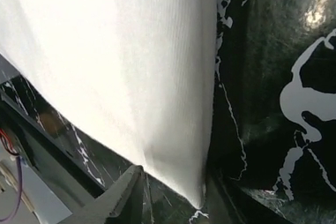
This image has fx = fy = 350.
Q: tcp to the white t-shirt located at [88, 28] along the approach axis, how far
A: 3.1 cm
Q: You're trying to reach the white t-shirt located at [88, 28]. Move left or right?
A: left
